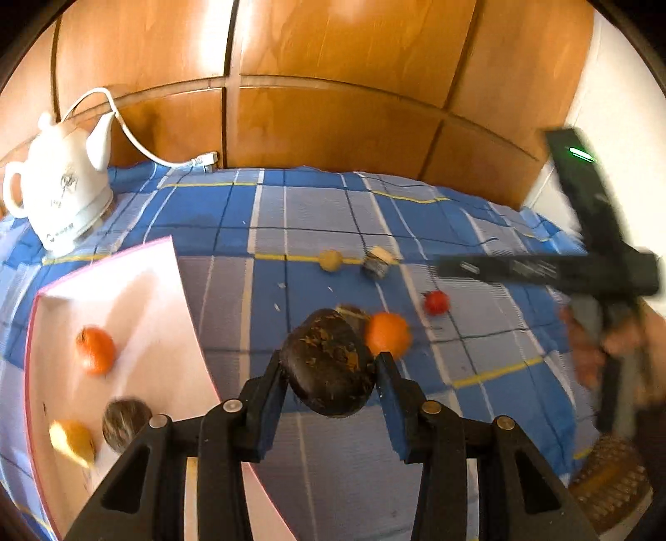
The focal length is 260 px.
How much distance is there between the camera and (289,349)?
10.3 cm

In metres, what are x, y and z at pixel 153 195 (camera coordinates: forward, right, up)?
(0.303, -0.271, 0.145)

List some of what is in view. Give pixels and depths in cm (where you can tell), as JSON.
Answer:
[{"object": "white kettle", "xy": [58, 200]}, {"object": "small yellow round fruit", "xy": [330, 260], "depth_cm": 25.9}, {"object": "pale cut chunk", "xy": [381, 254], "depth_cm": 26.0}, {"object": "blue checked cloth", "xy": [316, 217], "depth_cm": 32.5}, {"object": "pink-rimmed tray", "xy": [167, 266], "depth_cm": 21.8}, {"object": "small red fruit", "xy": [436, 302], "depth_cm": 24.7}]

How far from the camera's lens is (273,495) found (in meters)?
0.126

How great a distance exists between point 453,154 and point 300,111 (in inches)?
12.82

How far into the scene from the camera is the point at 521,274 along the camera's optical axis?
110mm

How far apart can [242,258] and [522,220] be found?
657mm

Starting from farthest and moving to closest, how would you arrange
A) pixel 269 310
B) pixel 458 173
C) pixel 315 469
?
pixel 458 173, pixel 269 310, pixel 315 469

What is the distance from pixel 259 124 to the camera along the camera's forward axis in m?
0.353

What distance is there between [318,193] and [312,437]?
0.322 metres

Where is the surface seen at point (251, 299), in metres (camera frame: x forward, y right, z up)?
(0.228, -0.073, -0.008)

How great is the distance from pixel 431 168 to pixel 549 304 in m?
0.357

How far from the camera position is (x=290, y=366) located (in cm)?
9.9

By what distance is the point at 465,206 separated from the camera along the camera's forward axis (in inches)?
18.01

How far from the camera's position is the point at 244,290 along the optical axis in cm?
23.2

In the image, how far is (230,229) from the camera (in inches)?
11.04

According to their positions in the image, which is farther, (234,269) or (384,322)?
(234,269)

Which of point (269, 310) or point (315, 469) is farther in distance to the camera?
point (269, 310)
